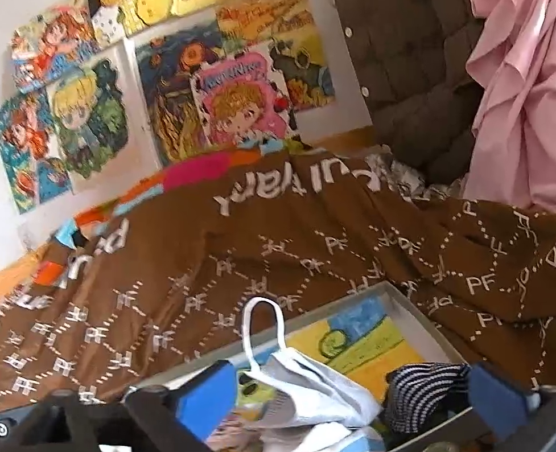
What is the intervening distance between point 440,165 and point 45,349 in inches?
29.38

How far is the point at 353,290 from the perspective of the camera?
20.58 inches

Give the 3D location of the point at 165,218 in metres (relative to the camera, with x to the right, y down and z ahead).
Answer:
(-0.210, -0.017, 0.765)

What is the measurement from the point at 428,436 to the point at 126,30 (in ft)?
4.150

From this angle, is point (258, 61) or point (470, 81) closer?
point (470, 81)

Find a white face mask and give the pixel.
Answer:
[314, 382]

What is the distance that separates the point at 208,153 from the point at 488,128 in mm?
589

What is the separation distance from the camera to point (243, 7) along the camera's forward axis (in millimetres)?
1089

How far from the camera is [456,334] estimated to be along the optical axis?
0.368 metres

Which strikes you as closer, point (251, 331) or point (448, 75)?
point (251, 331)

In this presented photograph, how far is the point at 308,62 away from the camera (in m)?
1.119

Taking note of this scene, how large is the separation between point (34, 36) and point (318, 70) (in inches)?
37.25

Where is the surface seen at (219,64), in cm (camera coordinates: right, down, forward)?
(-17.7, -45.5, 112.8)

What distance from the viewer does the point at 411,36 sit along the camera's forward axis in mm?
700

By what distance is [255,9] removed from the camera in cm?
108.9

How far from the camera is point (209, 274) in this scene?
65.3cm

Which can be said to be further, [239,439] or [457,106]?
[457,106]

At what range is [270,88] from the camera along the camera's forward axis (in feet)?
3.727
